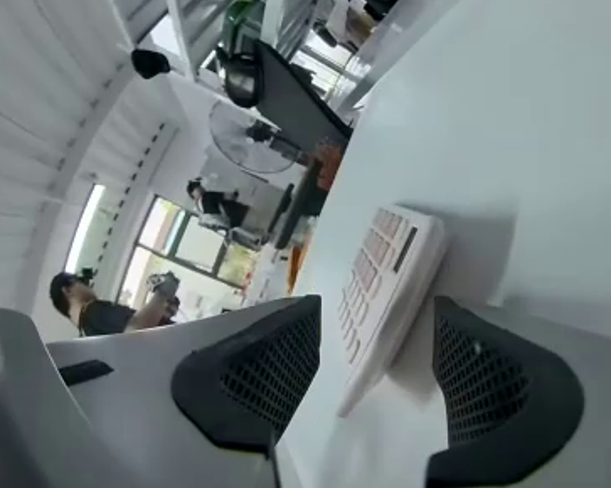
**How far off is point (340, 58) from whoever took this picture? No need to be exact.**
3.5 metres

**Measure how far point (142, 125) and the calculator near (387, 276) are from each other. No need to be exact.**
4.5 metres

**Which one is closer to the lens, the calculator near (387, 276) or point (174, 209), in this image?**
The calculator near (387, 276)

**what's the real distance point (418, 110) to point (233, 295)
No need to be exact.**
4.8 metres

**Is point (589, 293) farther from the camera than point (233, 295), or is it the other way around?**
Point (233, 295)

